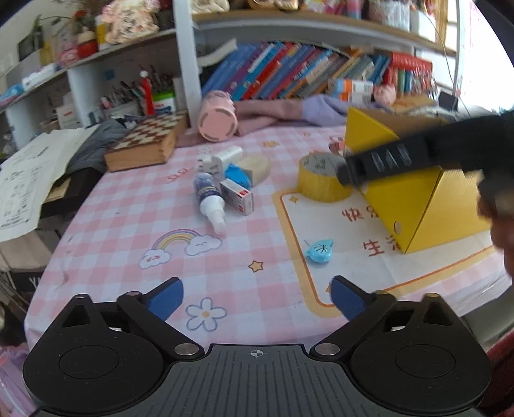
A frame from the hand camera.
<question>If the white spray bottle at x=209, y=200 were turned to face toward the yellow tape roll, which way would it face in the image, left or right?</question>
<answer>right</answer>
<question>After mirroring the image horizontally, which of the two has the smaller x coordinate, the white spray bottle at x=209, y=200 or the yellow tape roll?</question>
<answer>the yellow tape roll</answer>
